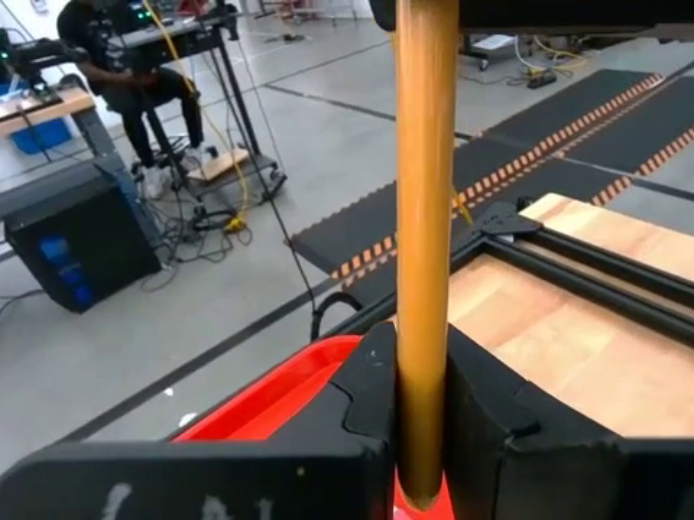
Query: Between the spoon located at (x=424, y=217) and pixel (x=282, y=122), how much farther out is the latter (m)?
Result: 3.80 meters
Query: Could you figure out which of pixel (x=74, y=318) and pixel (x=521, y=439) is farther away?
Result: Pixel (x=74, y=318)
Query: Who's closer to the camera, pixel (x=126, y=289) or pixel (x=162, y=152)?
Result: Pixel (x=126, y=289)
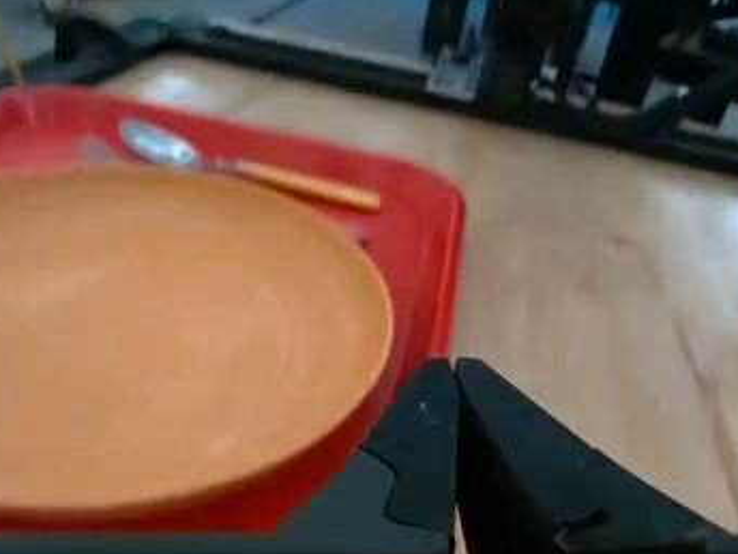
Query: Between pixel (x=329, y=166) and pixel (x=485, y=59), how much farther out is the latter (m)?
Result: 0.18 meters
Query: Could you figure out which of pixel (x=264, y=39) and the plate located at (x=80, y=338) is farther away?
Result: Pixel (x=264, y=39)
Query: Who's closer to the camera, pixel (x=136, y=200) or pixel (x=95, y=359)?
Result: Pixel (x=95, y=359)
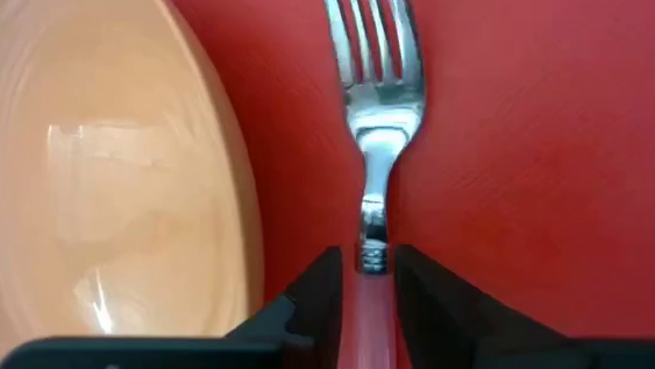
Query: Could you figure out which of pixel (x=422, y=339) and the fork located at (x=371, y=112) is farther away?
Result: The fork located at (x=371, y=112)
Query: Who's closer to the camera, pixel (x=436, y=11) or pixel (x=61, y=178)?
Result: Pixel (x=436, y=11)
